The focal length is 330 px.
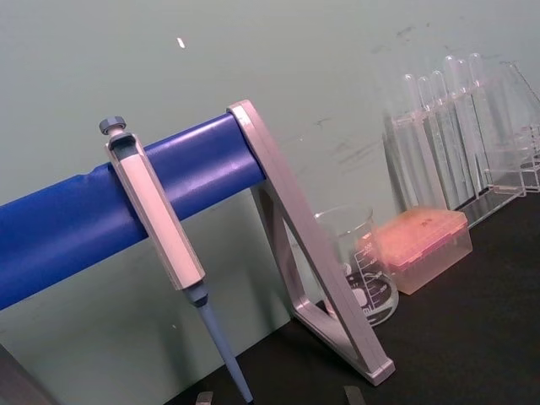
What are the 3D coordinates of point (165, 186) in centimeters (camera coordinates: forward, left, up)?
(25.5, 8.1, 0.9)

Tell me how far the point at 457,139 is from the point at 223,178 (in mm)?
493

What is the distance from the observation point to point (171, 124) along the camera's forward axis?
42.7 cm

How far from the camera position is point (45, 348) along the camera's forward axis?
0.376 m

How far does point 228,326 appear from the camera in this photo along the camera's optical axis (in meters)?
0.469

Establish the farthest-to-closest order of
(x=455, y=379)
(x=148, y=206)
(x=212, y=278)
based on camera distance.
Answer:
(x=212, y=278) → (x=455, y=379) → (x=148, y=206)

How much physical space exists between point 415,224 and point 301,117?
0.238 m

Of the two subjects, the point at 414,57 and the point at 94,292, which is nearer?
the point at 94,292

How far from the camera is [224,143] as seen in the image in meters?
0.282

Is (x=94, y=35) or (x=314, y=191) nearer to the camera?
(x=94, y=35)

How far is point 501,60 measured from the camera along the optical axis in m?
0.653

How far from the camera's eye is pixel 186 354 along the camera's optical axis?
44.4 cm

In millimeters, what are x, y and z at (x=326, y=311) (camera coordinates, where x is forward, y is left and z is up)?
(459, -77, -158)

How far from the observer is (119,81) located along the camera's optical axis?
0.399 metres

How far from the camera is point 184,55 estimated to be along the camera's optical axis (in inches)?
16.74

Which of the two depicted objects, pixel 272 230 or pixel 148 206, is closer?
pixel 148 206

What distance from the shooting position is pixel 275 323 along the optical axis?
19.40 inches

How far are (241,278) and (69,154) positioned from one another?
27.0 centimetres

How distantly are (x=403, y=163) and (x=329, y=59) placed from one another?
21.6cm

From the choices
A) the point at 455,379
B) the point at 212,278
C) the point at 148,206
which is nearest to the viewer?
the point at 148,206

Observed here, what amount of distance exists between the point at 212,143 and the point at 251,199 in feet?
0.640

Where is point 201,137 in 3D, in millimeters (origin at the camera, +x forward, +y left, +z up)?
(275, 58, 49)

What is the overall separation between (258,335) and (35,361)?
10.72 inches
